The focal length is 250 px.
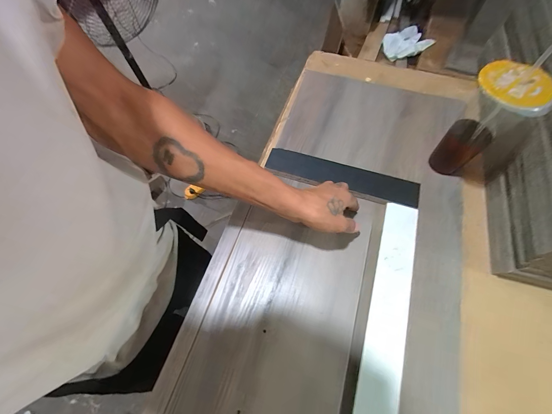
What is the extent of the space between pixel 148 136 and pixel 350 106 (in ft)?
1.460

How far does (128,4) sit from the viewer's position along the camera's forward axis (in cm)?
92.3

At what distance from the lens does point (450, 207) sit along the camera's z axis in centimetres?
46.1

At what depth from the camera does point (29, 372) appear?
0.673 feet

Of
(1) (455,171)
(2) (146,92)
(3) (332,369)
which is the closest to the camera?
(2) (146,92)

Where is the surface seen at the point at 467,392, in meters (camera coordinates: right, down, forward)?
(0.258, 0.250, 0.338)

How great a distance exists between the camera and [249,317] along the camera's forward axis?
0.362 meters

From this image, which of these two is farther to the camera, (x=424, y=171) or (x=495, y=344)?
(x=424, y=171)

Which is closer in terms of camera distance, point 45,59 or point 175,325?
point 45,59

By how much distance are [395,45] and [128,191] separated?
1.595m

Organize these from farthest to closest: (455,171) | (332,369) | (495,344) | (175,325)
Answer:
1. (175,325)
2. (455,171)
3. (495,344)
4. (332,369)

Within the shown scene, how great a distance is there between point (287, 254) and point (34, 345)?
0.971 ft

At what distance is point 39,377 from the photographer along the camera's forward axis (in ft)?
0.711

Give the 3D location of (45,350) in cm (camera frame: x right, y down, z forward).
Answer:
(-19.7, 12.2, 21.3)

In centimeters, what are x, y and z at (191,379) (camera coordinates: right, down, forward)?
(-11.3, 23.0, 33.4)

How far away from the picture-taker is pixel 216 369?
0.336 metres

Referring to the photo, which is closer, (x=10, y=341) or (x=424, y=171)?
(x=10, y=341)

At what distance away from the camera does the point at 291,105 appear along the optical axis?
56.0cm

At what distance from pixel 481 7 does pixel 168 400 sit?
2013 mm

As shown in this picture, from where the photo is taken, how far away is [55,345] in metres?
0.222

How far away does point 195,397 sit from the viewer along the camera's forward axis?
326 mm

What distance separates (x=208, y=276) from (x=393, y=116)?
1.585ft

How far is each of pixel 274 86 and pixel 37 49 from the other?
181.6cm
